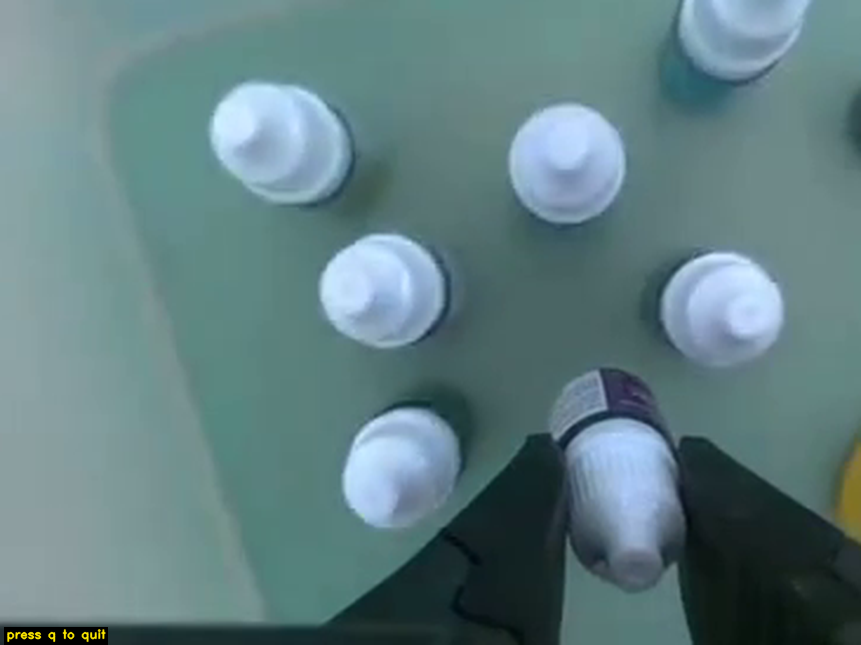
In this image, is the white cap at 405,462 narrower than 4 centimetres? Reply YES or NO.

YES

